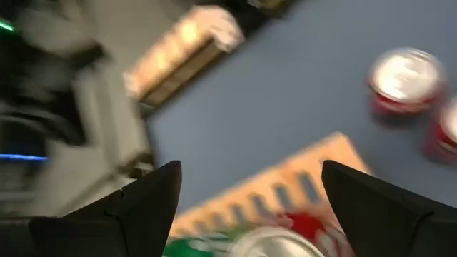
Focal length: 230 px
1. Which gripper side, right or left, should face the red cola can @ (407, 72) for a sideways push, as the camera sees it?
right
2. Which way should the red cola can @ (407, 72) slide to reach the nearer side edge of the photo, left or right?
right
